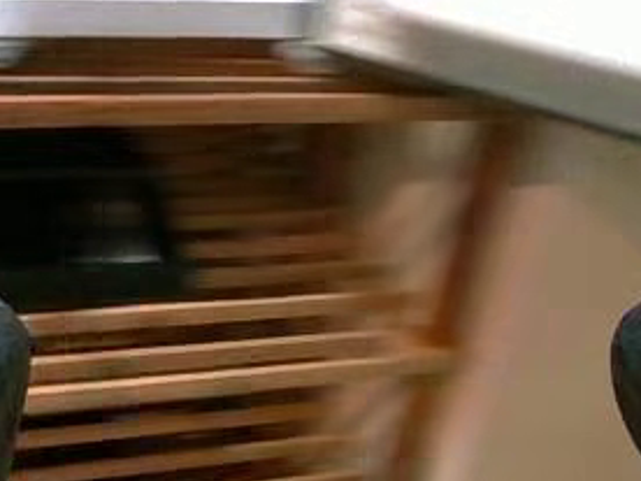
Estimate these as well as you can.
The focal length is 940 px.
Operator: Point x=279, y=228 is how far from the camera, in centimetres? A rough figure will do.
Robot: ~80 cm
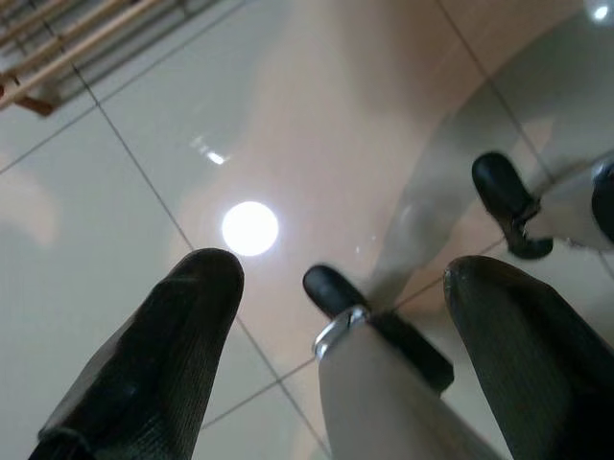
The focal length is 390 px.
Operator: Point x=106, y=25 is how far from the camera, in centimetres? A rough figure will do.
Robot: ~63 cm
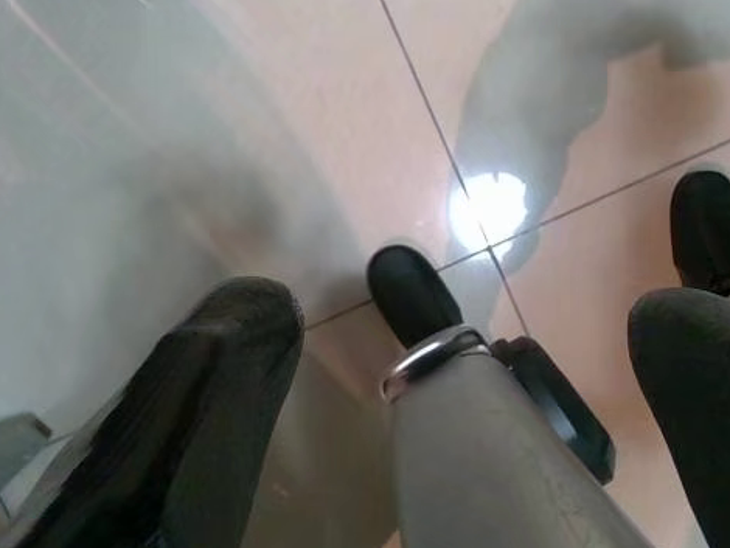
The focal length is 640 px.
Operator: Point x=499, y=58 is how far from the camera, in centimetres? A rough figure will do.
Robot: ~61 cm
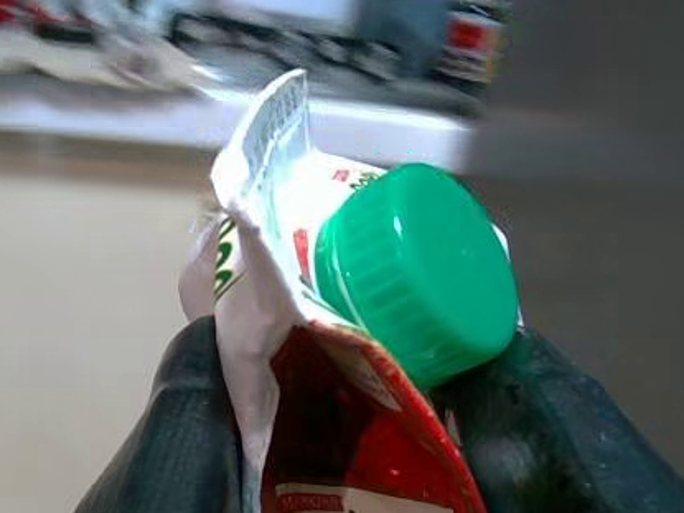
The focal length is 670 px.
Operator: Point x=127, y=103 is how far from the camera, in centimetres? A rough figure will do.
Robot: ~44 cm
